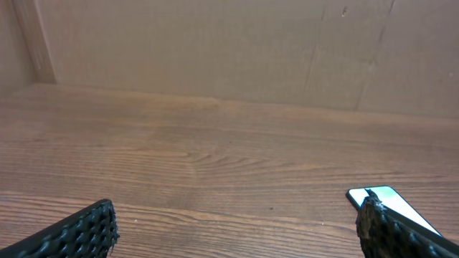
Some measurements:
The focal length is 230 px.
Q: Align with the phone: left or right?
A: Right
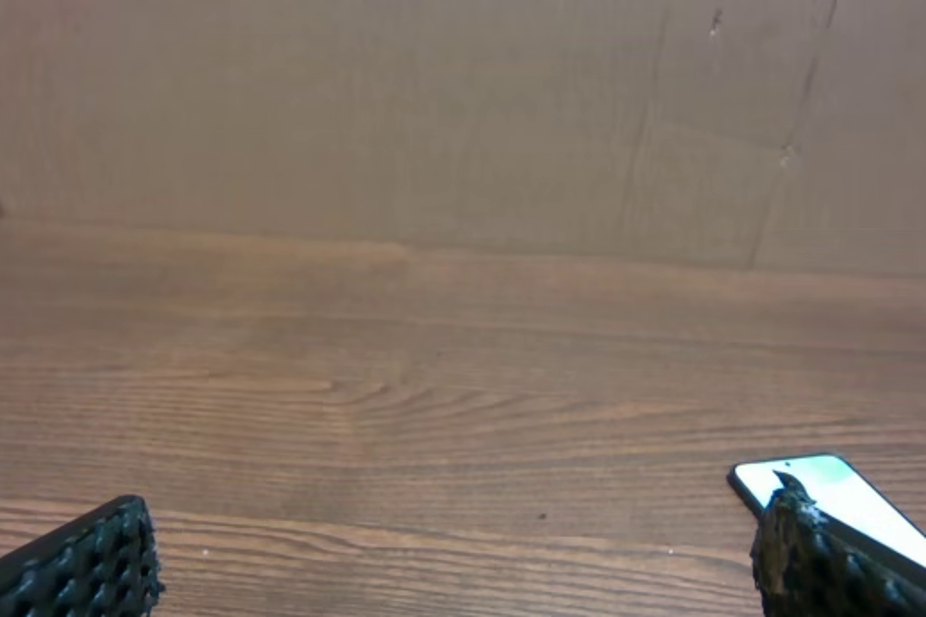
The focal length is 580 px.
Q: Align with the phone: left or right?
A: Right
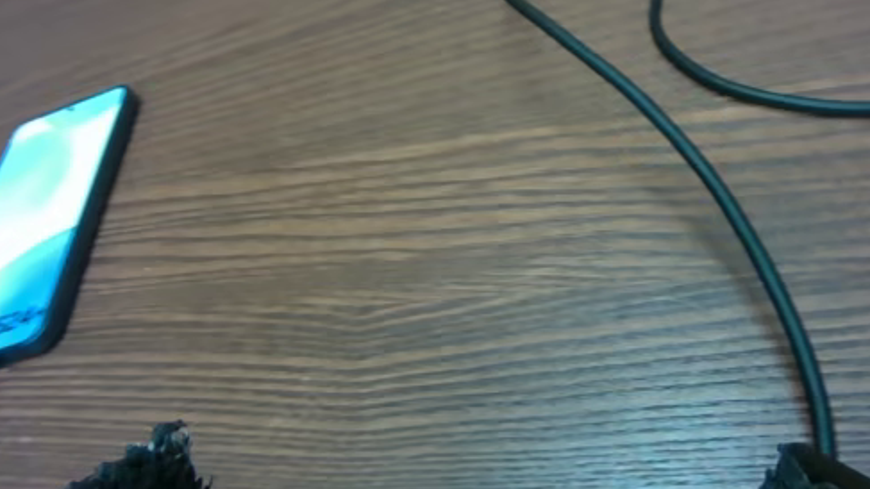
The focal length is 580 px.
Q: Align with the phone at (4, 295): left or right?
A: Left
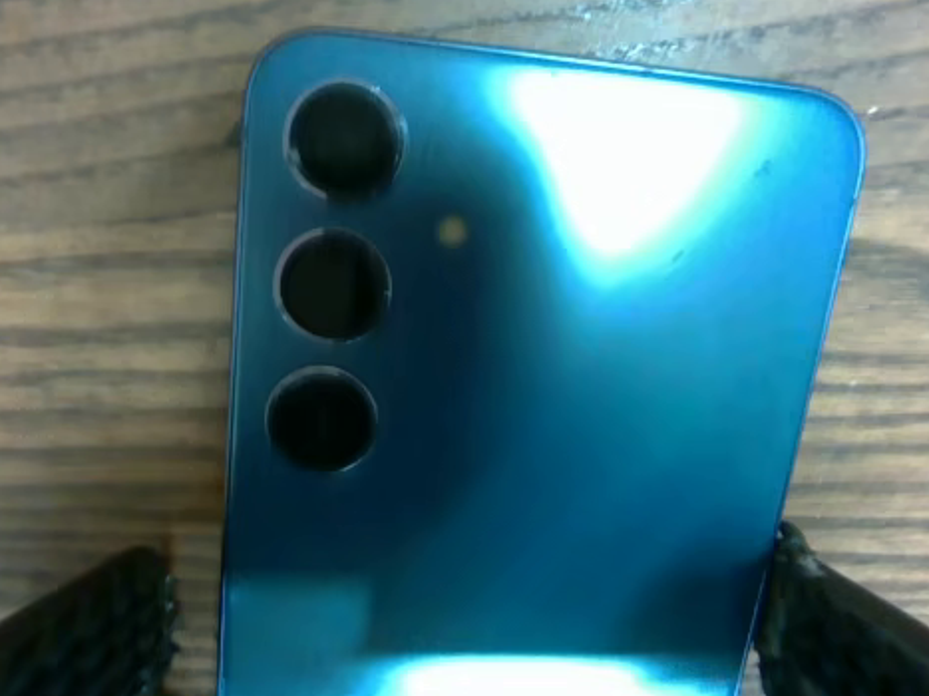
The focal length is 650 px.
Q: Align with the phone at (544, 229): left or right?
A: Right
